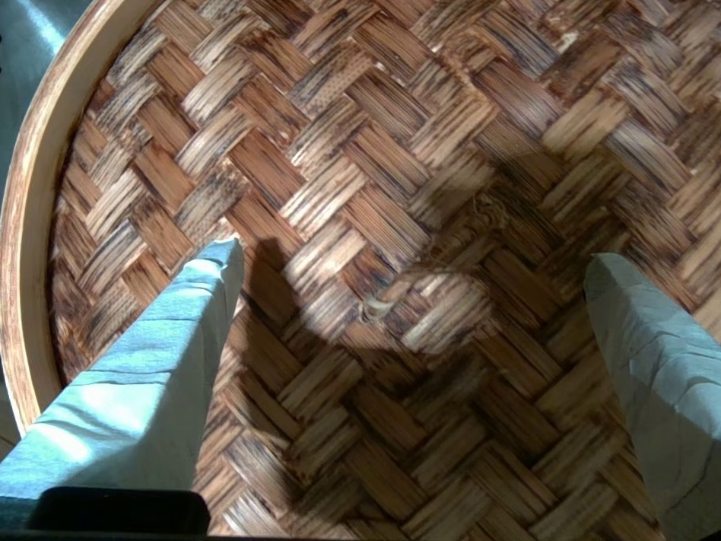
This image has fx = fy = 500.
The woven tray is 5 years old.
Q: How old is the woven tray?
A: 5 years
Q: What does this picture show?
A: A close view from above of a brown woven tray with a raised rim, with two gripper fingers wrapped in pale material reaching over it and casting shadows.
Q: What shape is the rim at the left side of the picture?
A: It is curved, like part of a circle.
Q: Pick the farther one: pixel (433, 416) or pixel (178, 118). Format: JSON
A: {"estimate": "pixel (178, 118)"}
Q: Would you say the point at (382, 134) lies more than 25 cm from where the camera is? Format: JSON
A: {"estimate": false}
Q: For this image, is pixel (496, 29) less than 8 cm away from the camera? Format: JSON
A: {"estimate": false}
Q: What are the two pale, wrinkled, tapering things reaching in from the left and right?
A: Wrapped gripper fingers
